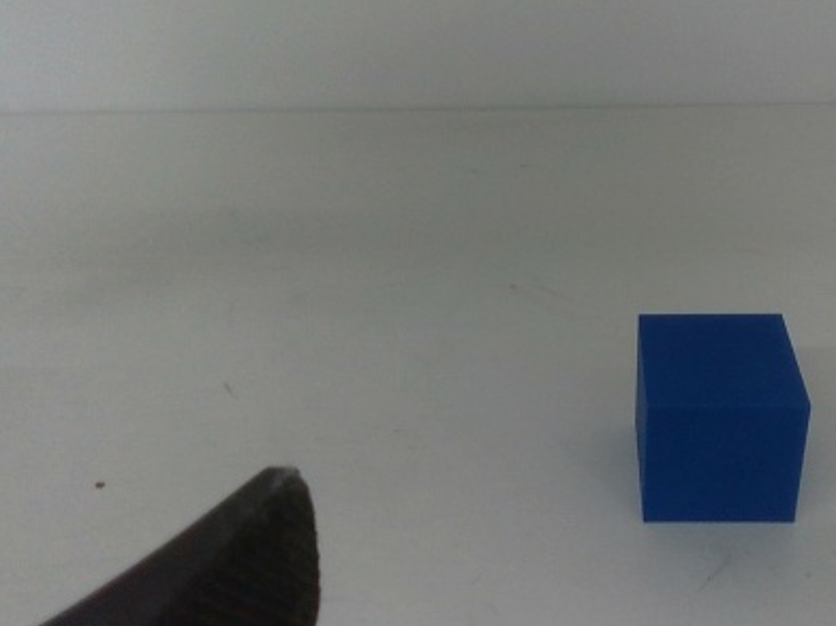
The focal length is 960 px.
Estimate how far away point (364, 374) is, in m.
0.396
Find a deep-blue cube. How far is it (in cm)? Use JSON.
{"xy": [723, 407], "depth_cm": 29.4}
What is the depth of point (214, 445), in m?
0.359
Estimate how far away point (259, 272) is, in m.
0.467
